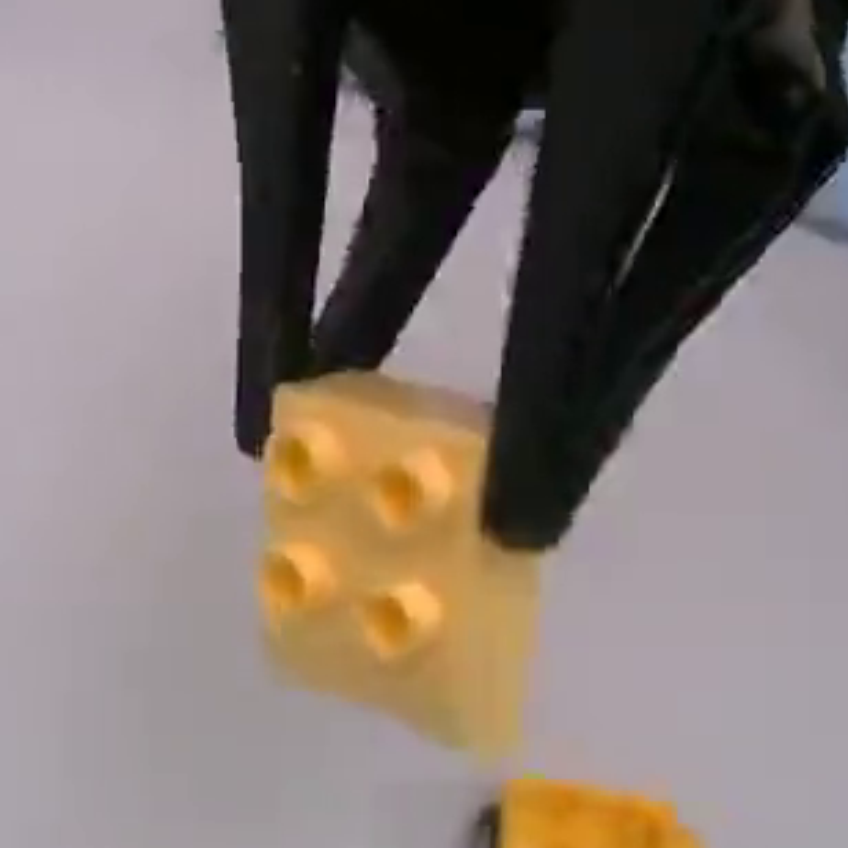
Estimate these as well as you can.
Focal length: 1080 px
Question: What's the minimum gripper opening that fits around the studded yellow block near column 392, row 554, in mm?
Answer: It measures about 36 millimeters.

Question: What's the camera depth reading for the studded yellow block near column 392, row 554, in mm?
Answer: It's 131 millimeters away.

